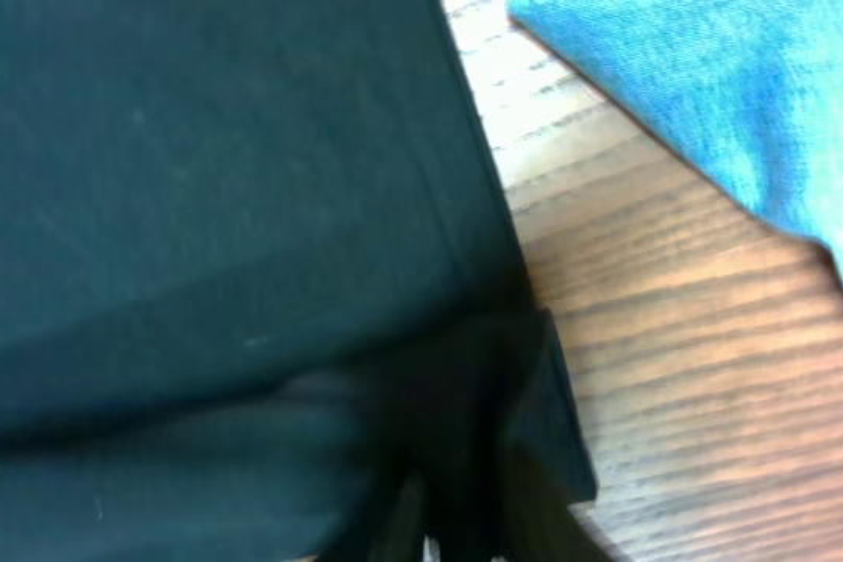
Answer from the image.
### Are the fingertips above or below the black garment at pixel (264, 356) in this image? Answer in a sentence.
In the image, the fingertips are below the black garment at pixel (264, 356).

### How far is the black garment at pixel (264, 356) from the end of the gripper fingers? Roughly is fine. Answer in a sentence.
The separation between the fingertips and the black garment measures 0.09 m.

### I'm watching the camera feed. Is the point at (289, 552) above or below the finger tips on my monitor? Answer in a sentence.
The point at (289, 552) appears below the finger tips in the picture.

